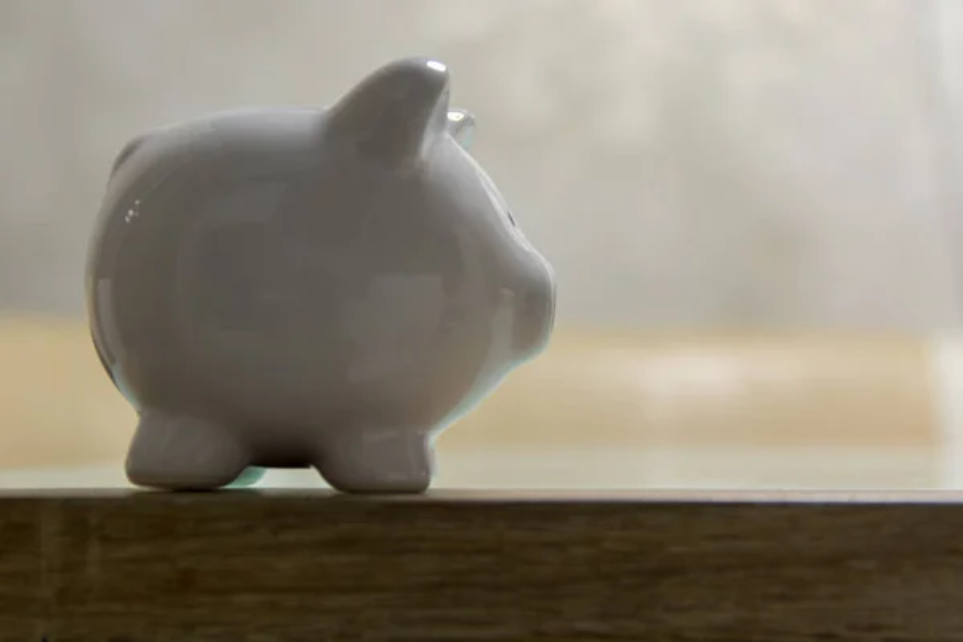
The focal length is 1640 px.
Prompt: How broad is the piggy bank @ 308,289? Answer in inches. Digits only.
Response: 3.9

